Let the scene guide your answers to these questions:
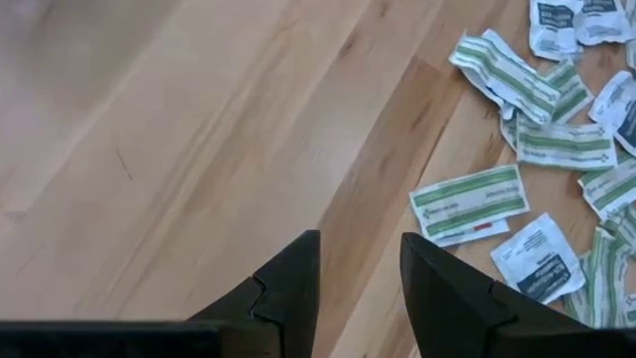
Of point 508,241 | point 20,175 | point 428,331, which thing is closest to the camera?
point 428,331

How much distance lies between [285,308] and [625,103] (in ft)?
1.124

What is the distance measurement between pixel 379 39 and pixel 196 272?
18.8 cm

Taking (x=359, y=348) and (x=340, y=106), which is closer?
(x=359, y=348)

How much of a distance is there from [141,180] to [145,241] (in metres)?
0.034

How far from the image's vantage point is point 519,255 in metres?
0.242

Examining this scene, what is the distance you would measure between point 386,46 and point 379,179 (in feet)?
0.302

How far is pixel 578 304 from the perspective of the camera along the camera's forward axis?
24.5 centimetres

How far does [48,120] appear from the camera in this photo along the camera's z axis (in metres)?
0.202

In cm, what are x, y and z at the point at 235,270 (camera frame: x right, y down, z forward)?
(-4.6, 5.1, 20.7)

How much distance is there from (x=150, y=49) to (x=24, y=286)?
14.2 centimetres

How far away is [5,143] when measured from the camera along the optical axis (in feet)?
0.642

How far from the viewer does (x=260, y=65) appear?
0.232 m

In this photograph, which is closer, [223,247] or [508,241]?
[223,247]

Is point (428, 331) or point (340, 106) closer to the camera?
point (428, 331)

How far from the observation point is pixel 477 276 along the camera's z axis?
0.075 m

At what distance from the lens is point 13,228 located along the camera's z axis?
18.9 cm

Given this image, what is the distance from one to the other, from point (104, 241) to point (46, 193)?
0.126 feet

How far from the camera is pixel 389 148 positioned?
0.239 meters

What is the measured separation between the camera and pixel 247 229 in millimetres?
212

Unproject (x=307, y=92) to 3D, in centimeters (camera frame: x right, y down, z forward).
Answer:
(-0.7, -5.4, 23.5)

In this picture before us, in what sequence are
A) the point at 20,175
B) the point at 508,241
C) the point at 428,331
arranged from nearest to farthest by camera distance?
the point at 428,331 → the point at 20,175 → the point at 508,241

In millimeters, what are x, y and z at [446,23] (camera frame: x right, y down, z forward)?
(93, -112, 266)
